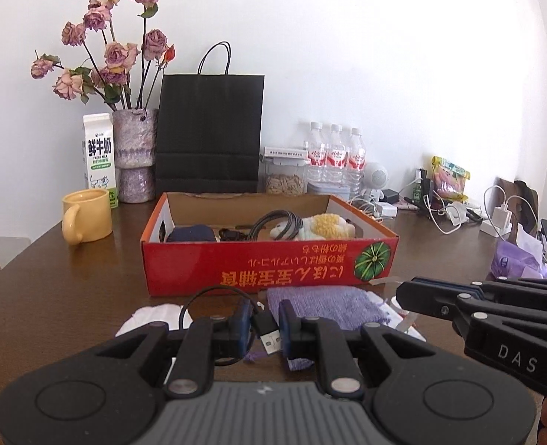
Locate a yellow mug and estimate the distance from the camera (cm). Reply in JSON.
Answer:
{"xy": [88, 215], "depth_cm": 39.9}

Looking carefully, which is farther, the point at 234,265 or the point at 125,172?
the point at 125,172

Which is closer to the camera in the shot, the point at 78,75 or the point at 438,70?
the point at 78,75

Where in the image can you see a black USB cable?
[269, 334]

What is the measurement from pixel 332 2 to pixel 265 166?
1.891 ft

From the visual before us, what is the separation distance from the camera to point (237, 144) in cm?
64.3

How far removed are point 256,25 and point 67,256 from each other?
2.404ft

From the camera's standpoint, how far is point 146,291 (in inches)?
12.10

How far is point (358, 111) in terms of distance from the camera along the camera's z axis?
0.771 meters

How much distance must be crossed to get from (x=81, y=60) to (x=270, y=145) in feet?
2.139

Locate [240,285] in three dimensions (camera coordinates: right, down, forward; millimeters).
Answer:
(-38, 73, 316)

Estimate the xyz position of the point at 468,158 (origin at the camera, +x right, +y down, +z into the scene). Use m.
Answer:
(0.775, -0.265, 0.886)

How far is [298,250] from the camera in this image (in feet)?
1.038

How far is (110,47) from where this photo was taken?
0.425 metres

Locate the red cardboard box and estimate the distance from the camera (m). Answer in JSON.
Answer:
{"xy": [267, 271], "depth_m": 0.317}

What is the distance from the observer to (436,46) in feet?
2.377

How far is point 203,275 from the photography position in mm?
299

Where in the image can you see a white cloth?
[155, 316]

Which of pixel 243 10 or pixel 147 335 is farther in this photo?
pixel 243 10

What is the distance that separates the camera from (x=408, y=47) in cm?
71.8

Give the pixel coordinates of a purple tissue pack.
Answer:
(516, 262)

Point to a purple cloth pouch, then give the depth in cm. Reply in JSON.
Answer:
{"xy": [323, 305], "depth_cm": 24.9}

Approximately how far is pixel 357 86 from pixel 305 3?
0.999 ft
